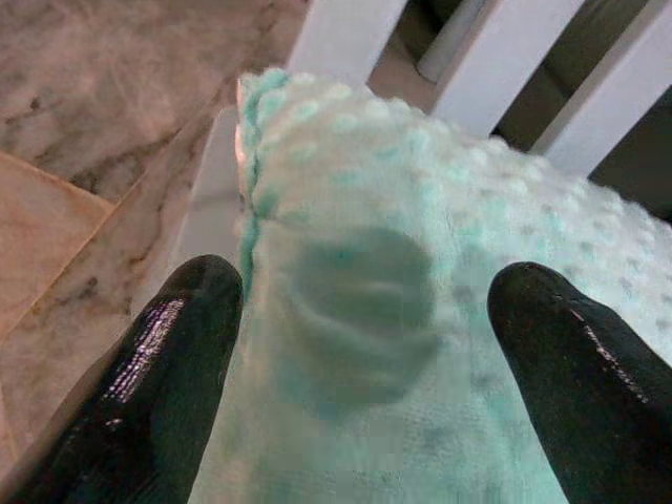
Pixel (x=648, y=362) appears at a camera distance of 6.6cm.
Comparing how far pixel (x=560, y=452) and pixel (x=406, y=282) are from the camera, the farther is pixel (x=406, y=282).
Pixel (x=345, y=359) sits 11.5cm from the camera.
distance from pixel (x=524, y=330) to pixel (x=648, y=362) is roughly 2.6cm
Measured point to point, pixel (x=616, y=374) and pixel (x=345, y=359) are 6.5cm apart.
